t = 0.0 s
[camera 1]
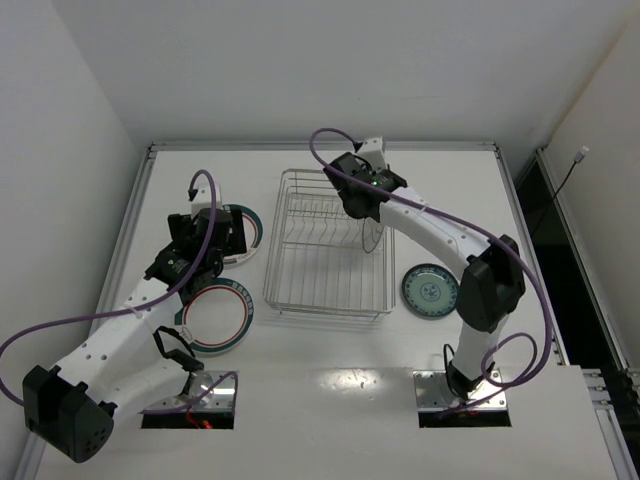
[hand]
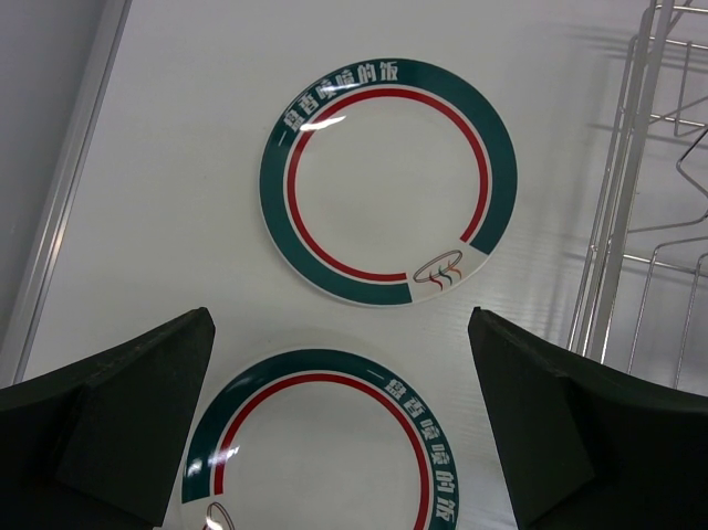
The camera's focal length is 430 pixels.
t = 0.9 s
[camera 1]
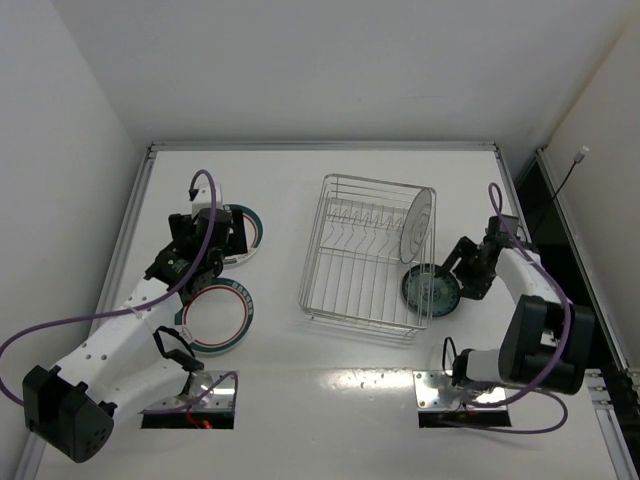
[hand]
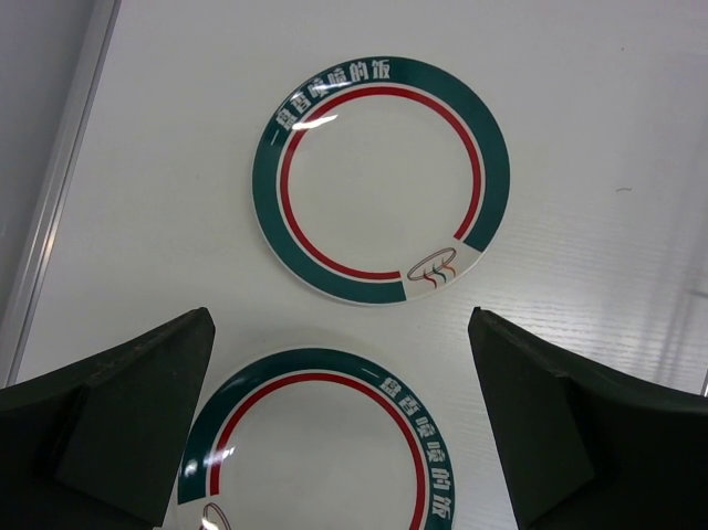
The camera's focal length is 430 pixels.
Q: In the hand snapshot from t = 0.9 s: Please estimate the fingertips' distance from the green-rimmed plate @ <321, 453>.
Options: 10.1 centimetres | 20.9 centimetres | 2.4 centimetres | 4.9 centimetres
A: 20.9 centimetres
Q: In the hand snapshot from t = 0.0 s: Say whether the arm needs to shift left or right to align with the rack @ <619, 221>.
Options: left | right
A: right
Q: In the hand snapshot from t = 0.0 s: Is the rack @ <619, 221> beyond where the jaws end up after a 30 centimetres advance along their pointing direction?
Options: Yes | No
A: No
